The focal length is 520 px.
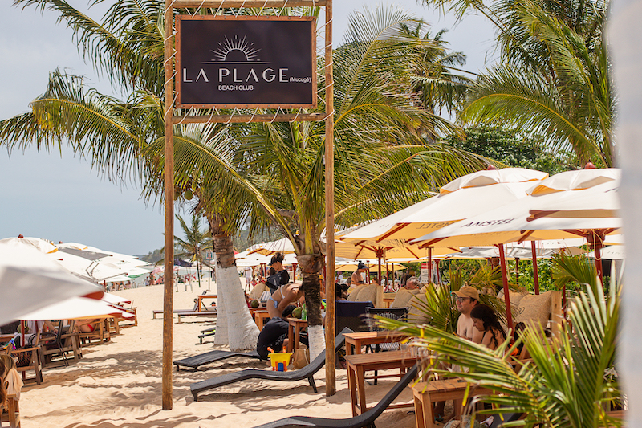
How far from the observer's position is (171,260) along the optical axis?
5.80 m

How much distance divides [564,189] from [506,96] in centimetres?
587

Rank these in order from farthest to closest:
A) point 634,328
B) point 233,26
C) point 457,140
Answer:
point 457,140 → point 233,26 → point 634,328

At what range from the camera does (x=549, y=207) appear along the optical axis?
125 inches

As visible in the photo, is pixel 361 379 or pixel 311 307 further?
pixel 311 307

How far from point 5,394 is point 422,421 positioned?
3.43 metres

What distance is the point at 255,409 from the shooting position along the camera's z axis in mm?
6113

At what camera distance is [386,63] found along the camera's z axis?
7.55 metres

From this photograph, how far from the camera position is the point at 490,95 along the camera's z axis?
32.0 feet

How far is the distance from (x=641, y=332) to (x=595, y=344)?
4.39 ft

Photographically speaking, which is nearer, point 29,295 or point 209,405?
point 29,295

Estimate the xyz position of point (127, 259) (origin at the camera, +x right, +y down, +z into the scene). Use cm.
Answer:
(-662, 156, 1762)

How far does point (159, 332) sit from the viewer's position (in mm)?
14984

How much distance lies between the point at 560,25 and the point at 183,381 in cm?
901

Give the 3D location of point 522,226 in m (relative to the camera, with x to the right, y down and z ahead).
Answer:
(1.36, 0.09, 3.46)

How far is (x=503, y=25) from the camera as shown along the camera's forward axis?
12039 millimetres

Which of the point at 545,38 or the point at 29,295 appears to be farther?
the point at 545,38

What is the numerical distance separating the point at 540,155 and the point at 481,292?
16.3 metres

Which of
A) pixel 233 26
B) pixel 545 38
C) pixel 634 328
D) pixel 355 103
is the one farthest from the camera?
pixel 545 38

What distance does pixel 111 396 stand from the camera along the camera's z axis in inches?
280

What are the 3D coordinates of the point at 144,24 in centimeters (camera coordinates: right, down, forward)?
(-336, -359, 978)

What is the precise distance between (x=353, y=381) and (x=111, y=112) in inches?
290

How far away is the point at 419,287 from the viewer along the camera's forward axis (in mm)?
12789
